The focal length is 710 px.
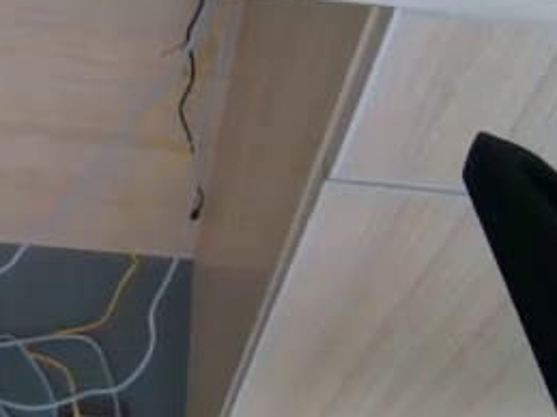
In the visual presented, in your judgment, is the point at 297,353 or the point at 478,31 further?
the point at 297,353

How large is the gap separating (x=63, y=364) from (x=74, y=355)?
0.023 metres

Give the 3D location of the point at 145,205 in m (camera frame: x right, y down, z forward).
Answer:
(-0.225, -0.005, 1.173)

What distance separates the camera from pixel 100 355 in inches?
45.89

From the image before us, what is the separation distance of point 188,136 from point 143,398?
0.440 metres

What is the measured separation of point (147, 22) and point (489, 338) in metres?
0.563

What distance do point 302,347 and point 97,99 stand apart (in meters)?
0.546

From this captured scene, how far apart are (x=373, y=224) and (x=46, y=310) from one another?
85.2 centimetres

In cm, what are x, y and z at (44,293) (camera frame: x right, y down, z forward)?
(-41.1, 15.0, 120.3)

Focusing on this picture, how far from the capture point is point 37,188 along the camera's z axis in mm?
1136

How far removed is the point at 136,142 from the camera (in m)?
1.055

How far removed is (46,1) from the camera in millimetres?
869

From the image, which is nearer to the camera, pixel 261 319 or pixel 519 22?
pixel 519 22

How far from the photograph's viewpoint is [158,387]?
3.809 ft

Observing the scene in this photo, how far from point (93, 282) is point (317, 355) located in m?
0.705

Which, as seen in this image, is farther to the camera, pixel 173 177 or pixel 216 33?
pixel 173 177

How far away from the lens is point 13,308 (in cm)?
117.9

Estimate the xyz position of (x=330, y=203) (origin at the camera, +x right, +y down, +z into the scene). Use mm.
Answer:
(31, -4, 474)

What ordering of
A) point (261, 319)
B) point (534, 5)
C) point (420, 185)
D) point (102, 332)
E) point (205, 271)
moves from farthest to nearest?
point (102, 332) > point (205, 271) > point (261, 319) > point (420, 185) > point (534, 5)

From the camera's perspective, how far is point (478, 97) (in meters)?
0.411

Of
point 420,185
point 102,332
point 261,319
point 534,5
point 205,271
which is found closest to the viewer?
point 534,5

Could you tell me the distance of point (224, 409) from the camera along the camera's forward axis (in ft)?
2.401

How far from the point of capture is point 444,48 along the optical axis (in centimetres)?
38.3
